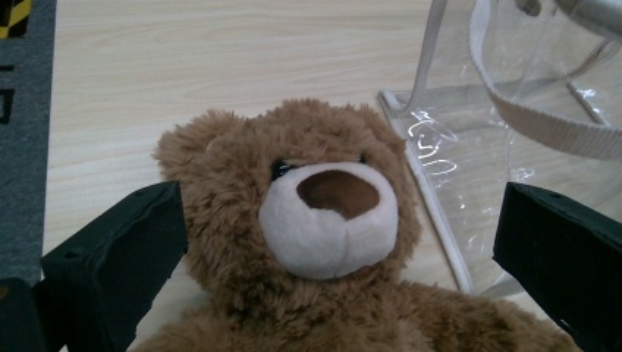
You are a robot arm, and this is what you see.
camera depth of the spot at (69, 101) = 26.1 cm
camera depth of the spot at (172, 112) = 27.2 cm
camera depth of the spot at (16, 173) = 81.7 cm
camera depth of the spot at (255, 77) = 30.2 cm
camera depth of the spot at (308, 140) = 15.2 cm
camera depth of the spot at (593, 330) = 6.3 cm
